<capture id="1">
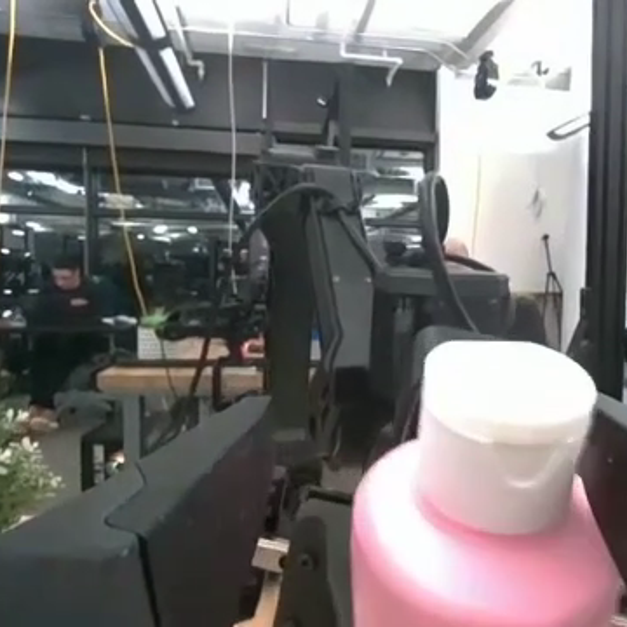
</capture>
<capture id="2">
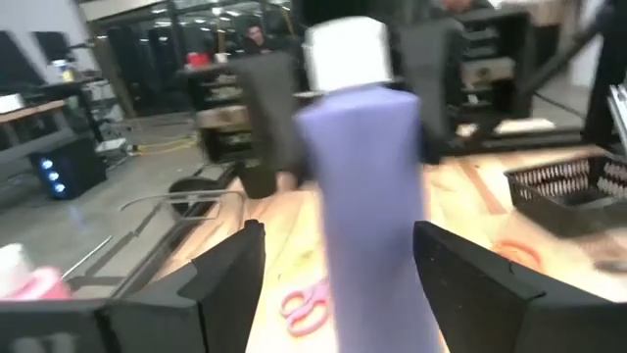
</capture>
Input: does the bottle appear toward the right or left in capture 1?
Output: Right.
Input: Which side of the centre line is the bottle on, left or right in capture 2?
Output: Left.
